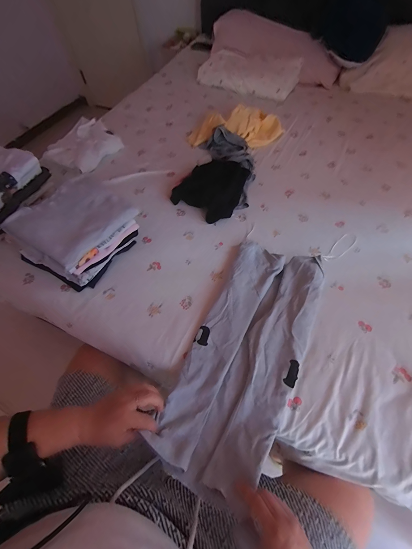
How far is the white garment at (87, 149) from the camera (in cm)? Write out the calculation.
Edge pixels: (54, 163), (101, 121)
Actual size ≈ 24.0 cm
Size in the image = √((101 − 54)² + (163 − 121)²) = 63 px
Focal length ≈ 240 px
Depth = focal length × actual size ÷ size in the image = 240 × 24.0 ÷ 63 = 91.4 cm
